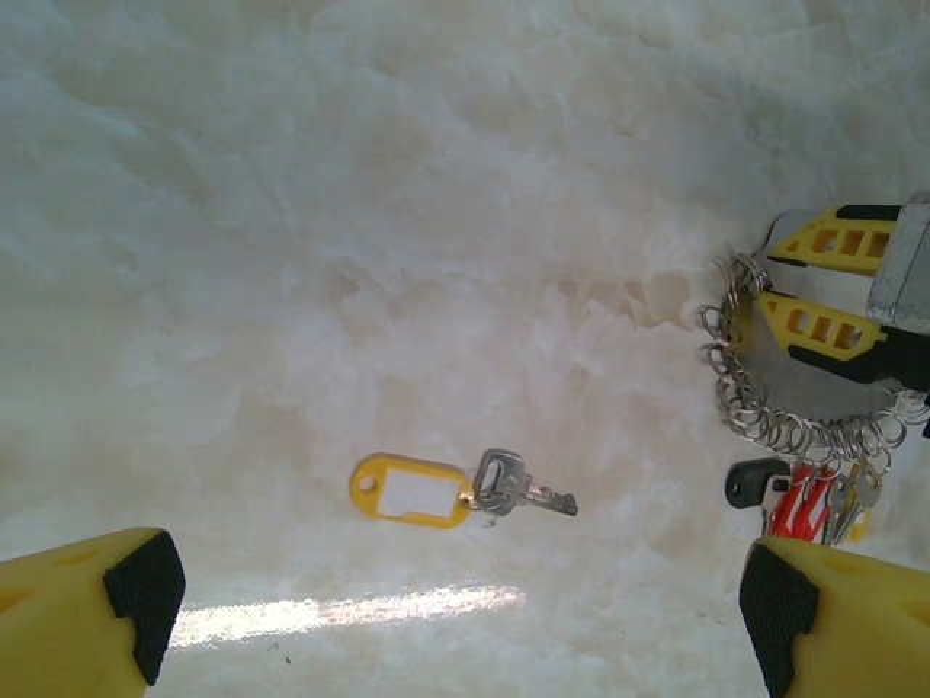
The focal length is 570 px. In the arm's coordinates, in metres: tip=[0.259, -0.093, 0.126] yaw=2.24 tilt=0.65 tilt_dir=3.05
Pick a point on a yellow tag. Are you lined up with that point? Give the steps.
Yellow tag: pixel (395, 487)
Going straight down, the gripper lands at: (303, 451)
Error right in the picture ≈ 0.033 m
Error up in the picture ≈ -0.016 m
Picture right, in the arm's axes = (cos(yaw), sin(yaw)) = (cos(2.24), sin(2.24)) = (-0.620, 0.784)
Picture up, in the arm's axes = (-sin(yaw), cos(yaw)) = (-0.784, -0.620)
Move = error right × picture right + error up × picture up = 0.033 × (-0.620, 0.784) + (-0.016) × (-0.784, -0.620) = (-0.008, 0.036) m
New position = tip + move = (0.259, -0.093) + (-0.008, 0.036) = (0.251, -0.057) m
Length of the move = √((-0.008)² + 0.036²) = 0.037 m
Lined up (within 0.02 m)? 0.037 ≥ 0.02, so no
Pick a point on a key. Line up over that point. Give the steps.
Key: pixel (504, 486)
Going straight down, the gripper lands at: (303, 451)
Error right in the picture ≈ 0.080 m
Error up in the picture ≈ -0.020 m
Picture right, in the arm's axes = (cos(yaw), sin(yaw)) = (cos(2.24), sin(2.24)) = (-0.620, 0.784)
Picture up, in the arm's axes = (-sin(yaw), cos(yaw)) = (-0.784, -0.620)
Move = error right × picture right + error up × picture up = 0.080 × (-0.620, 0.784) + (-0.020) × (-0.784, -0.620) = (-0.034, 0.075) m
New position = tip + move = (0.259, -0.093) + (-0.034, 0.075) = (0.225, -0.018) m
Length of the move = √((-0.034)² + 0.075²) = 0.082 m
Lined up before moving (within 0.02 m)? 0.082 ≥ 0.02, so no
